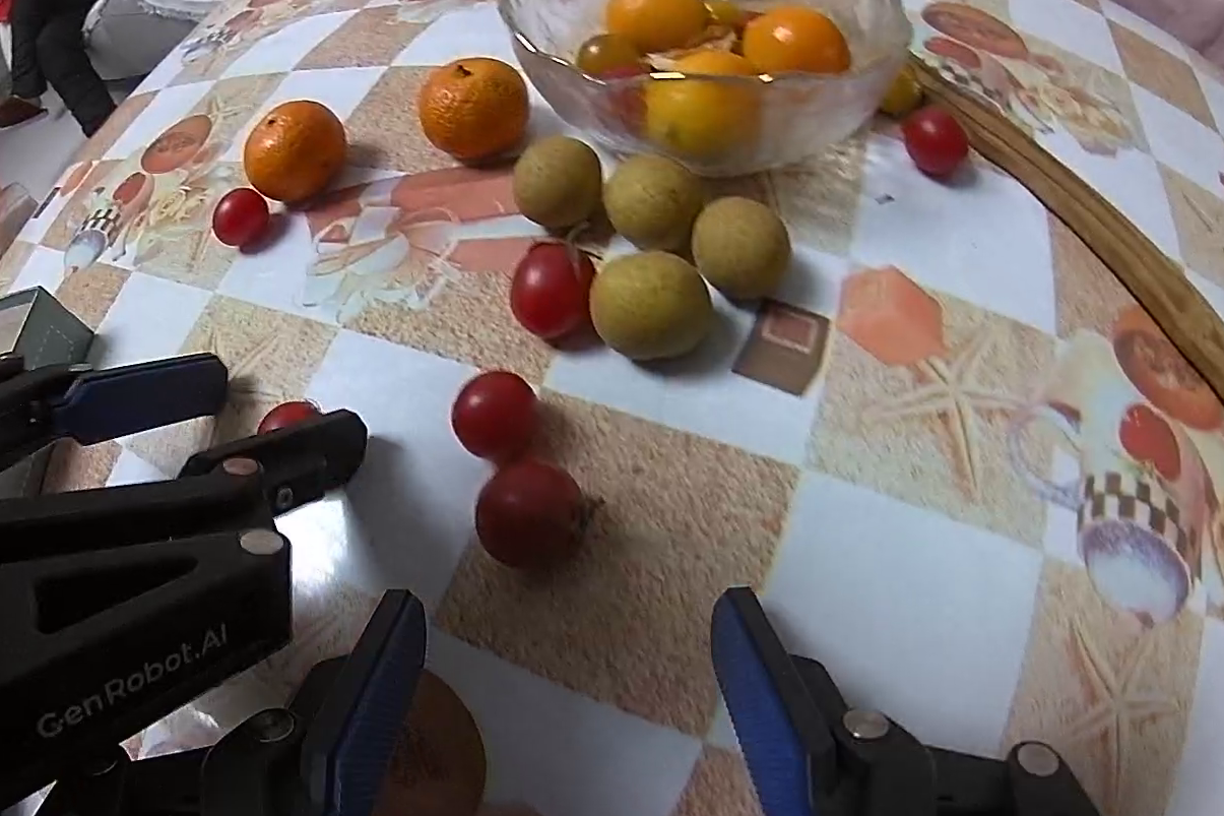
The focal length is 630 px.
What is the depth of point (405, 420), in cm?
15.7
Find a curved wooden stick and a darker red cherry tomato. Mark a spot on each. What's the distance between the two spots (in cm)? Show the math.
Curved wooden stick: at (1075, 203), depth ≈ 14.0 cm
Darker red cherry tomato: at (493, 415), depth ≈ 13.5 cm
Gap across the image ≈ 19.3 cm
Depth gap = 14.0 - 13.5 = 0.5 cm
Distance = √(gap across the image² + depth gap²) = √(19.3² + 0.5²) = 19.3 cm
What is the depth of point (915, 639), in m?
0.115
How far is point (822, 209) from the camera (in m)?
0.161
